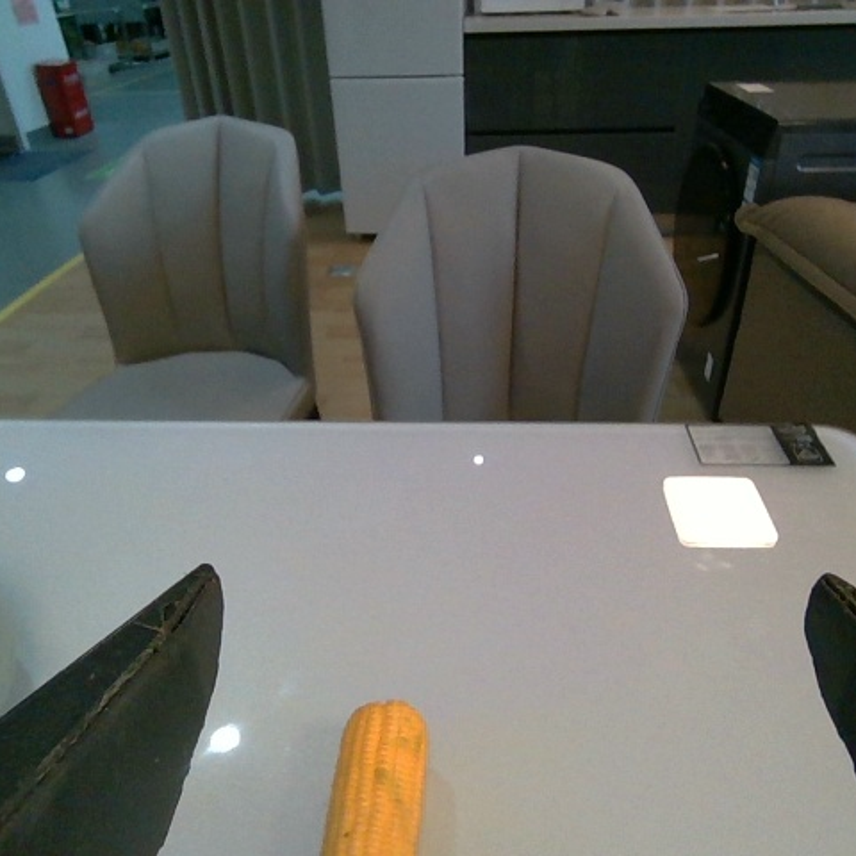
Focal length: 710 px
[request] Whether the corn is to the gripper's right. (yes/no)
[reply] no
